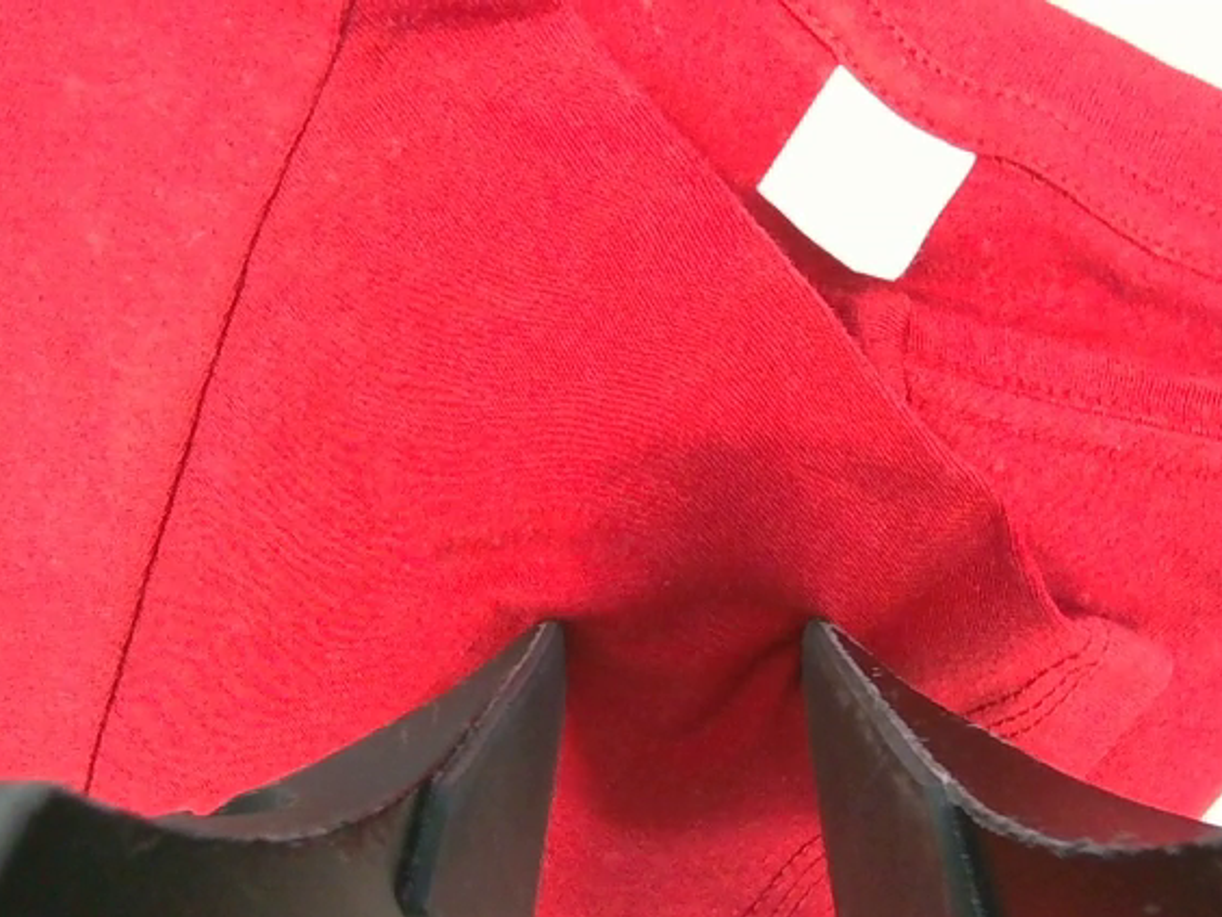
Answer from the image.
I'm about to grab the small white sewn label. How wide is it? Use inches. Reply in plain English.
The estimated width of the small white sewn label is 1.1 inches.

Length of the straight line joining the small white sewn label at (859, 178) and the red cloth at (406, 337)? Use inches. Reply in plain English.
The red cloth at (406, 337) lies at a distance from the small white sewn label at (859, 178) of about 3.4 inches.

